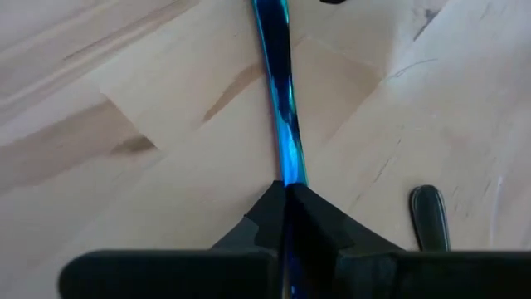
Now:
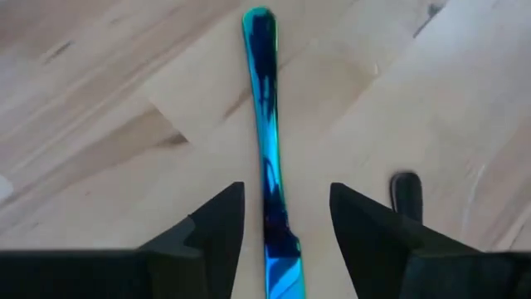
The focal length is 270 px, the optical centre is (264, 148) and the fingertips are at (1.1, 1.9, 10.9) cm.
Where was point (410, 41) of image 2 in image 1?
[410, 45]
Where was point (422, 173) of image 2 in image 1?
[441, 186]
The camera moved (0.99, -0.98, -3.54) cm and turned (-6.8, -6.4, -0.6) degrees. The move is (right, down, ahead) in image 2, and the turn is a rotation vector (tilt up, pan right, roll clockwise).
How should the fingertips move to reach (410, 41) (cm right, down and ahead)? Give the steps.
Same point in image 1: (410, 45)
Lens distortion: small
Without the rotation = (410, 45) rotated by (6.8, 6.4, 0.6) degrees = (463, -1)
Parallax in x = 463 - 410 = 53 px
Pixels from centre = 463 - 264 = 199 px
Depth = (focal length · move right - pixels from centre · move ahead) / parallax = (270 · 0.99 - 199 · (-3.54)) / 53 = (267.3 - (-704.46)) / 53 = 971.76 / 53 = 18.3 cm
Right of the camera = (x - centre x) · depth / focal length = (410 - 264) · 18.3 / 270 = 9.9 cm
Down from the camera = (y - centre y) · depth / focal length = (41 - 148) · 18.3 / 270 = -7.3 cm
From the fingertips = (right, down, depth) - fingertips = (9.9, -7.3, 18.3) - (1.1, 1.9, 10.9) = (8.8, -9.2, 7.4) cm
Is that point where the fingertips would close? no
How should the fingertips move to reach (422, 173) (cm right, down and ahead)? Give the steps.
Same point in image 1: (441, 186)
Lens distortion: small
Without the rotation = (441, 186) rotated by (6.8, 6.4, 0.6) degrees = (485, 158)
Parallax in x = 485 - 422 = 63 px
Pixels from centre = 485 - 264 = 221 px
Depth = (focal length · move right - pixels from centre · move ahead) / parallax = (270 · 0.99 - 221 · (-3.54)) / 63 = (267.3 - (-782.34)) / 63 = 1049.64 / 63 = 16.7 cm
Right of the camera = (x - centre x) · depth / focal length = (422 - 264) · 16.7 / 270 = 9.8 cm
Down from the camera = (y - centre y) · depth / focal length = (173 - 148) · 16.7 / 270 = 1.5 cm
From the fingertips = (right, down, depth) - fingertips = (9.8, 1.5, 16.7) - (1.1, 1.9, 10.9) = (8.7, -0.4, 5.8) cm
Is that point where the fingertips would close? no
